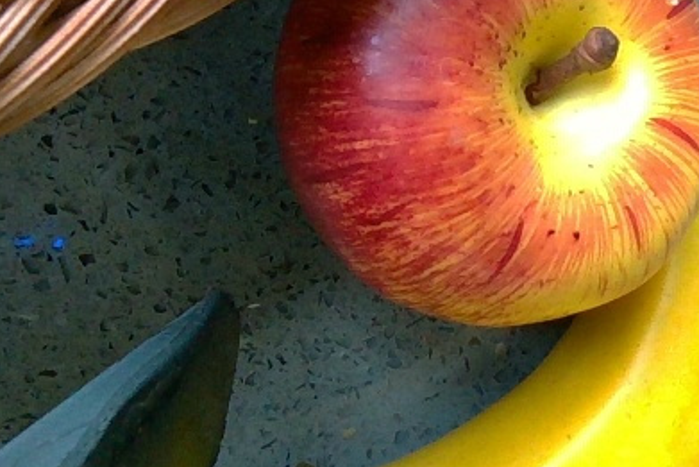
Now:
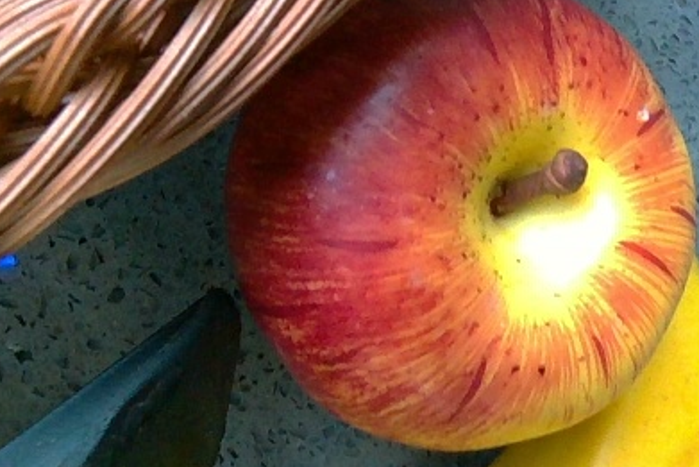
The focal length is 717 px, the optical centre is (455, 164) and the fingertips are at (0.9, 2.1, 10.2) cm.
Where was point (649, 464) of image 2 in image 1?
[684, 366]
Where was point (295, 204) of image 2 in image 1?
[342, 69]
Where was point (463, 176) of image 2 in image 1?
[500, 46]
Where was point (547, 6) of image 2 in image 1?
out of view
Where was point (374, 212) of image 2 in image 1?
[416, 73]
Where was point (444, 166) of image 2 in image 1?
[481, 34]
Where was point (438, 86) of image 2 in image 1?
out of view
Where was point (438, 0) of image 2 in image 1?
out of view
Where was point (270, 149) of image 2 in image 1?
[318, 23]
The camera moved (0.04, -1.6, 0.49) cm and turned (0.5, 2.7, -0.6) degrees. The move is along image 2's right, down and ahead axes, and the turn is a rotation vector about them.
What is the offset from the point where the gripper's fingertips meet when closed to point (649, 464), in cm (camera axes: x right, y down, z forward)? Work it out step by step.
In image 1: (684, 366)
Lens distortion: small
Without the rotation = (684, 366) rotated by (-0.5, -2.7, 0.6) degrees = (646, 372)
Shift in y = 372 − 464 = -92 px
Pixels from centre = 372 − 164 = 208 px
Depth = (focal length × move down − pixels from centre × move ahead) ÷ shift = (717 × (-1.6) − 208 × 0.49) ÷ (-92) = (-1147.2 − 101.92) ÷ (-92) = -1249.12 ÷ (-92) = 13.6 cm
Right of the camera = (x − centre x) × depth ÷ focal length = (649 − 455) × 13.6 ÷ 717 = 3.7 cm
Down from the camera = (y − centre y) × depth ÷ focal length = (464 − 164) × 13.6 ÷ 717 = 5.7 cm
From the fingertips = (right, down, depth) − fingertips = (3.7, 5.7, 13.6) − (0.9, 2.1, 10.2) = (2.8, 3.6, 3.4) cm
Would the fingertips close on that exact spot? no
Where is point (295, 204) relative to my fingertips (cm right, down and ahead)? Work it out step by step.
In image 1: (342, 69)
Lens distortion: small
Without the rotation = (342, 69) rotated by (-0.5, -2.7, 0.6) degrees = (308, 73)
Shift in y = 73 − 204 = -131 px
Pixels from centre = 73 − 164 = -91 px
Depth = (focal length × move down − pixels from centre × move ahead) ÷ shift = (717 × (-1.6) − (-91) × 0.49) ÷ (-131) = (-1147.2 − (-44.59)) ÷ (-131) = -1102.61 ÷ (-131) = 8.4 cm
Right of the camera = (x − centre x) × depth ÷ focal length = (295 − 455) × 8.4 ÷ 717 = -1.9 cm
Down from the camera = (y − centre y) × depth ÷ focal length = (204 − 164) × 8.4 ÷ 717 = 0.5 cm
From the fingertips = (right, down, depth) − fingertips = (-1.9, 0.5, 8.4) − (0.9, 2.1, 10.2) = (-2.8, -1.6, -1.8) cm
Would the fingertips close on that exact spot? no
